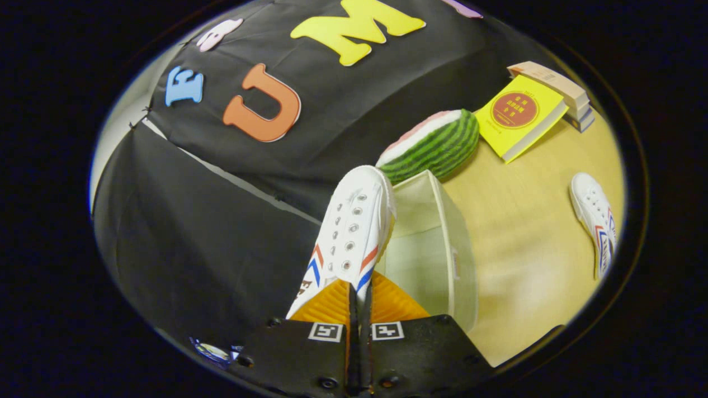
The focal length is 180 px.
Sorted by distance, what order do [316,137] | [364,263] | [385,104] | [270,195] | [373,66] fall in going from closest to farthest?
[364,263]
[373,66]
[385,104]
[316,137]
[270,195]

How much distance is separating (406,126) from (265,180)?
28.05 inches

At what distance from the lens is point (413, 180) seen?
0.25 m

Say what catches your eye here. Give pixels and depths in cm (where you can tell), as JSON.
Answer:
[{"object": "storage box", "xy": [438, 249], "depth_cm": 31.3}, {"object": "white shoe", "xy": [350, 232], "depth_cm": 14.7}, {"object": "worktop", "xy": [522, 242]}, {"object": "yellow book", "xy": [518, 117]}, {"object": "toy watermelon slice", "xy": [438, 146], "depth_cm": 32.3}]

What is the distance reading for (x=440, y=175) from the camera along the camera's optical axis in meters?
0.37

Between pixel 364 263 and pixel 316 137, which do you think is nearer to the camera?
pixel 364 263

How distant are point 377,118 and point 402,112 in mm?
91

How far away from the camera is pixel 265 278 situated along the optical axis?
26.05 inches

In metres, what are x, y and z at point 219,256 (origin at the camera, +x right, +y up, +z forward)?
(-0.579, -0.281, 0.567)

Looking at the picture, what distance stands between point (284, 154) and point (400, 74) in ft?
1.86

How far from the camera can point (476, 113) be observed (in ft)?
1.15

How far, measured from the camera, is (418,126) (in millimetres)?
360

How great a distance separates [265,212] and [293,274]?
1.206 feet

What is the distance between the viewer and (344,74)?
17.40 inches

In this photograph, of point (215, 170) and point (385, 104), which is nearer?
point (385, 104)

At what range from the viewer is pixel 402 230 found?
0.37 metres

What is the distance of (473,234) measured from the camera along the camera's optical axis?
282mm

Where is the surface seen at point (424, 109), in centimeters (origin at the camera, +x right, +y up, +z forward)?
(23.9, 35.3, 50.8)
